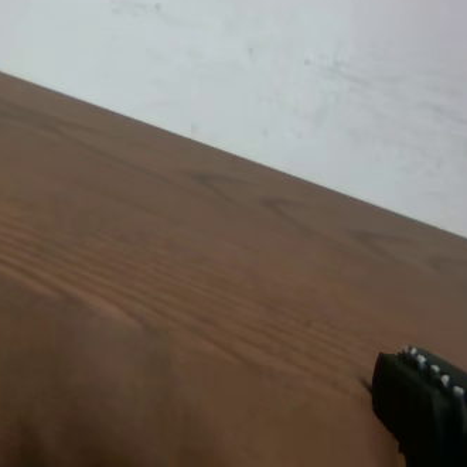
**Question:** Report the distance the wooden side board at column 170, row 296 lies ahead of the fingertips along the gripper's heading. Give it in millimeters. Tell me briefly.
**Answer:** Close to 222 millimeters.

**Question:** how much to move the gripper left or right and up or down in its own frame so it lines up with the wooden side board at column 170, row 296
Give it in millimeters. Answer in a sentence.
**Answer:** Shift 1 millimeter left and 144 millimeters down.

